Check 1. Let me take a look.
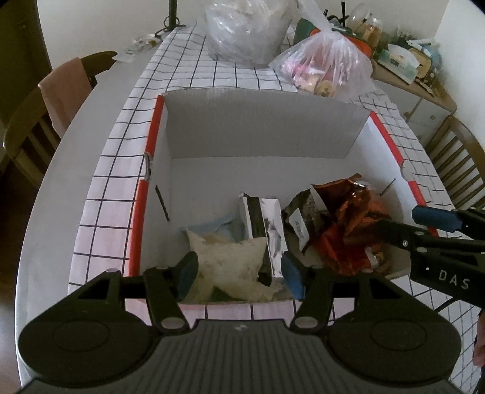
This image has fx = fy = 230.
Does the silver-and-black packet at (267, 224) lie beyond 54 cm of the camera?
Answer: no
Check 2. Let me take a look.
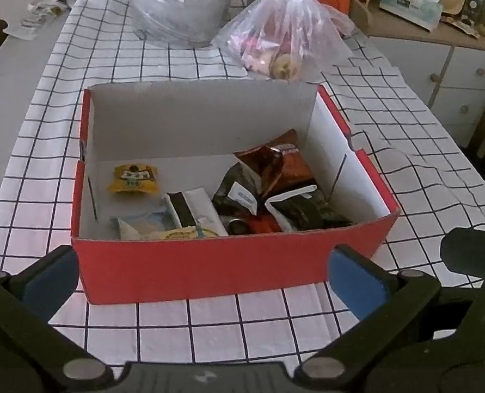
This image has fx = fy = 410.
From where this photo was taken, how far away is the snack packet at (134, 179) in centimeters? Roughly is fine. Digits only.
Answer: 44
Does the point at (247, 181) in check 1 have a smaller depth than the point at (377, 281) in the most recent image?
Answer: no
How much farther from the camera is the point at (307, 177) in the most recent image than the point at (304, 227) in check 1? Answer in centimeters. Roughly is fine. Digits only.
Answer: 23
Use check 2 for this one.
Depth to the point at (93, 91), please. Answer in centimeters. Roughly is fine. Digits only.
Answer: 41
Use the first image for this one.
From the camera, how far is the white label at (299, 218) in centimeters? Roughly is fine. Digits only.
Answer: 24
